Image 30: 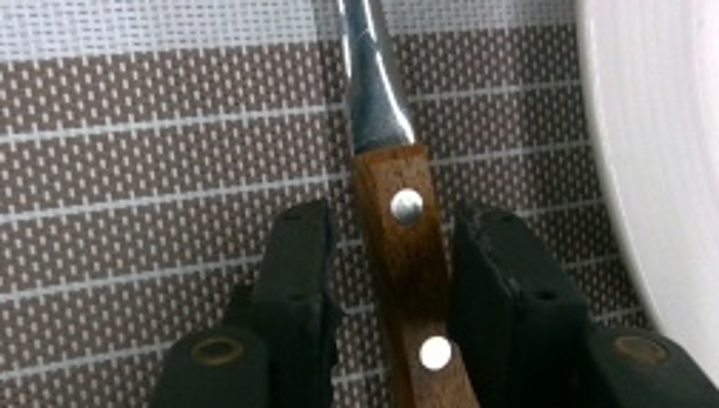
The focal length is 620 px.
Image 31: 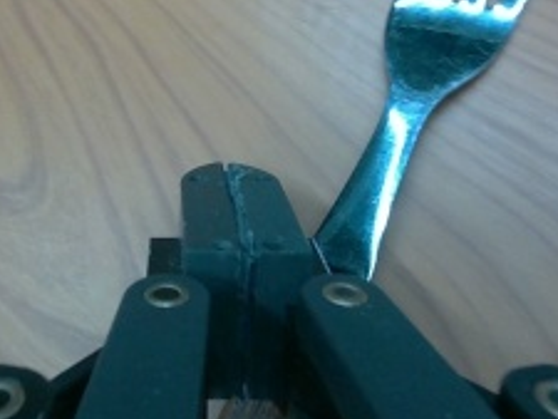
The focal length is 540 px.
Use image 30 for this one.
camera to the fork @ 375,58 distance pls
approximately 11 cm
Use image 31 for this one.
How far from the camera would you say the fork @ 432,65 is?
approximately 12 cm
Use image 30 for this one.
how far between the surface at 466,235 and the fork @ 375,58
approximately 4 cm
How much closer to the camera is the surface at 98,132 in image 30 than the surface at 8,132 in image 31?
3 cm
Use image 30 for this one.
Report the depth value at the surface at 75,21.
approximately 10 cm
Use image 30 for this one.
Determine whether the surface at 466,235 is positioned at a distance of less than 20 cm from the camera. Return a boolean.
true
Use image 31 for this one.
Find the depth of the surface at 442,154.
approximately 11 cm
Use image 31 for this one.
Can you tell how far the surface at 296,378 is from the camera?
approximately 8 cm
